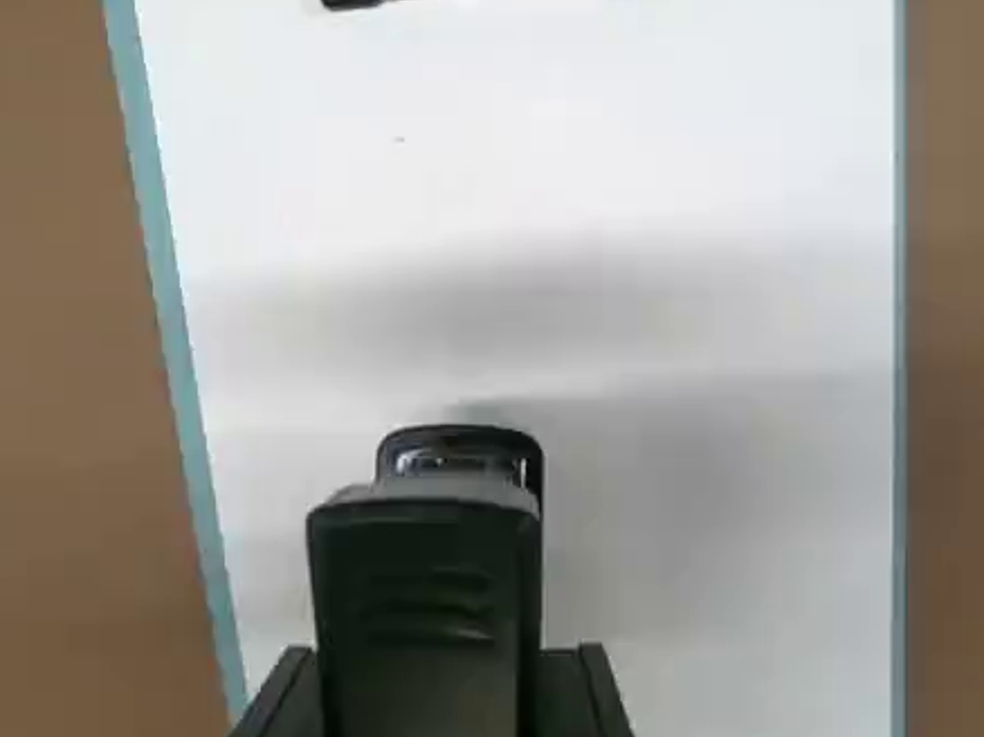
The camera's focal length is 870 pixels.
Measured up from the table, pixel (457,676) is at 15.1 cm.
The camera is 26.0 cm above the table.
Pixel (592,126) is 0.0 cm above the table.
